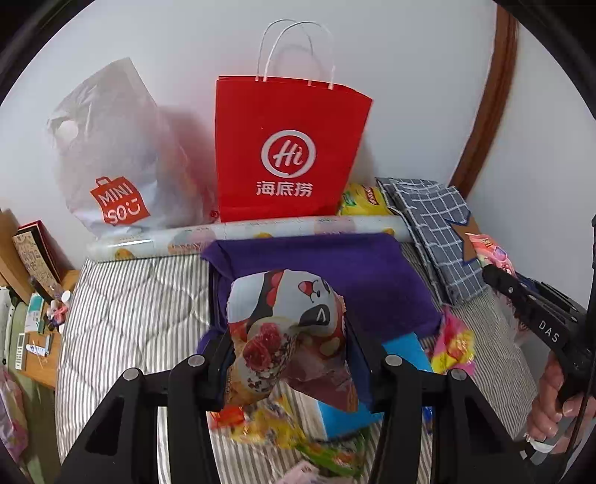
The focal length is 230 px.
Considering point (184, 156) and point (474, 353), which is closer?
point (474, 353)

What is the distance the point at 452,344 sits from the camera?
246 millimetres

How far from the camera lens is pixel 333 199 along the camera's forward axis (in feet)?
1.36

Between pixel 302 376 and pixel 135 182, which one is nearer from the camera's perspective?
pixel 302 376

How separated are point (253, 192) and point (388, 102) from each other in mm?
361

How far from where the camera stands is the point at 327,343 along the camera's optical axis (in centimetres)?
9.0

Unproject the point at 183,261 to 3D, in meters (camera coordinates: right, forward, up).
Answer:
(-0.188, 0.353, -0.007)

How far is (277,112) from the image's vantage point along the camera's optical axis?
0.28 metres

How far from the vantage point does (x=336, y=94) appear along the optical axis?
26.0 cm

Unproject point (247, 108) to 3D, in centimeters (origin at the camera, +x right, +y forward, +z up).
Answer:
(-6.4, 26.2, 20.6)

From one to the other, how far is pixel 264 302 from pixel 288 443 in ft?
0.66

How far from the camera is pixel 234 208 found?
39.1 cm

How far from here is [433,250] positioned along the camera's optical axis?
0.37m

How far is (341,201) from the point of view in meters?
0.46

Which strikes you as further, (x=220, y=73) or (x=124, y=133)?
(x=220, y=73)

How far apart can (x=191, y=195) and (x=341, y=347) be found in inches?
13.99

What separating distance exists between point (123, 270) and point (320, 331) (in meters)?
0.39

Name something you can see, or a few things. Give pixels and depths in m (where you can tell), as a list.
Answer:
- striped bed (130, 317): 0.268 m
- panda-print snack bag (287, 328): 0.077 m
- wooden side table (34, 335)
- white Miniso plastic bag (112, 156): 0.209 m
- purple cloth (335, 272): 0.381 m
- rolled sheet (261, 233): 0.363 m
